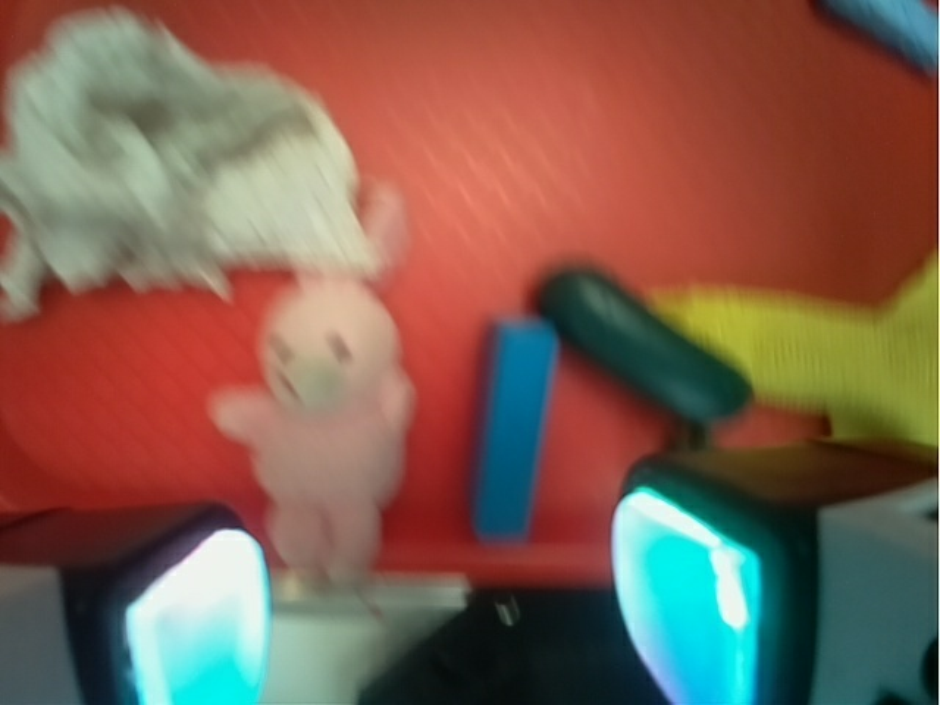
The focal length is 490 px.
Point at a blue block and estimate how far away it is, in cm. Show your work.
Pixel: (523, 345)
Edges: (500, 539), (527, 320)
Size in the image = sqrt((527 - 500)^2 + (539 - 320)^2) = 221 px
Actual size: about 7.0 cm
Depth = focal length * actual size / size in the image = 490 * 7.0 / 221 = 15.5 cm
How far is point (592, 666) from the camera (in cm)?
15.4
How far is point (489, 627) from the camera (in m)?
0.156
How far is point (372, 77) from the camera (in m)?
0.145
